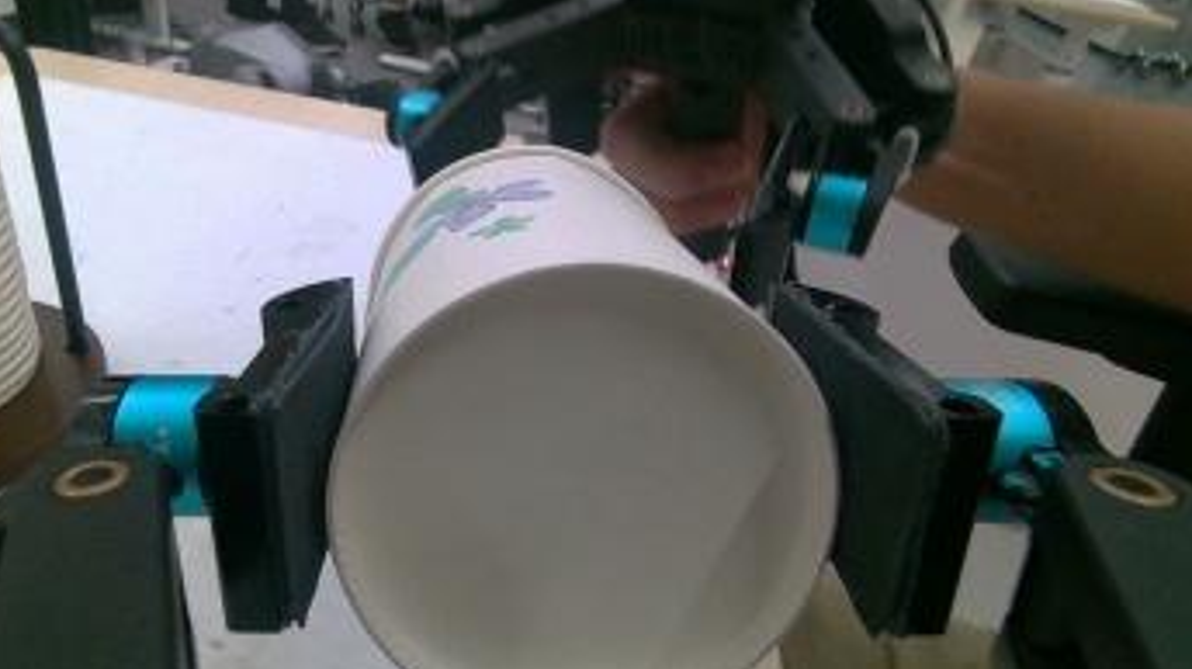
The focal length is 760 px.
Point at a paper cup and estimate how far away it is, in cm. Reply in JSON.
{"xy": [587, 483], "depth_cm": 8.1}
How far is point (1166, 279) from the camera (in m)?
0.296
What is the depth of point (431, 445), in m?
0.080
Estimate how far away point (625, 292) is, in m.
0.075
